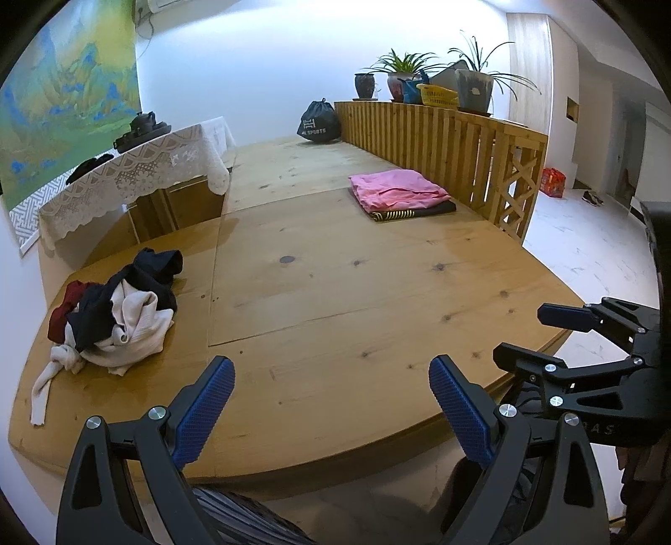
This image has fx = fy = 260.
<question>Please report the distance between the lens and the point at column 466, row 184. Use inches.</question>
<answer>25.5 in</answer>
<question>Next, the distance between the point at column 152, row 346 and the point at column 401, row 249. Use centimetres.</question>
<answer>49.6 cm</answer>
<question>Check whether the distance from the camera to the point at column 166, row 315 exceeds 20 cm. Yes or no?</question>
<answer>yes</answer>
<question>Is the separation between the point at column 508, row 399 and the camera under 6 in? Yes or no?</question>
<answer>no</answer>
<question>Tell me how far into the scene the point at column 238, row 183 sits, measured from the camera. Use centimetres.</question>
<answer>93.6 cm</answer>
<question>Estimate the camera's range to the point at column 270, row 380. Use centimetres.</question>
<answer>30.7 cm</answer>
